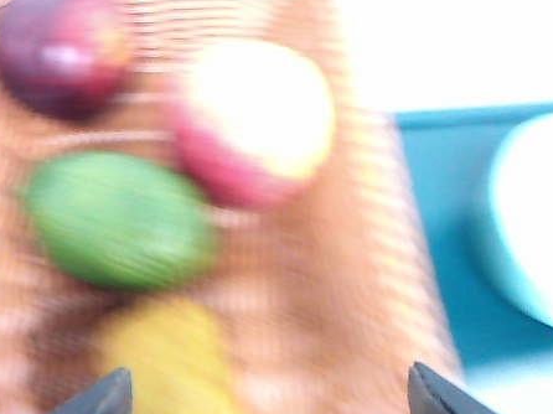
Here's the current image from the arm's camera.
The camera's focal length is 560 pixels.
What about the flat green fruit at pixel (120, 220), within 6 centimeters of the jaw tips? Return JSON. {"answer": false}
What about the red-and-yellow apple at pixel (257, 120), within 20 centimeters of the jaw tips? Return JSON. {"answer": true}
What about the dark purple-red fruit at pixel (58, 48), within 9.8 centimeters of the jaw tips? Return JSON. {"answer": false}
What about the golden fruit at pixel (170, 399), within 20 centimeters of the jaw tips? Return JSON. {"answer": true}
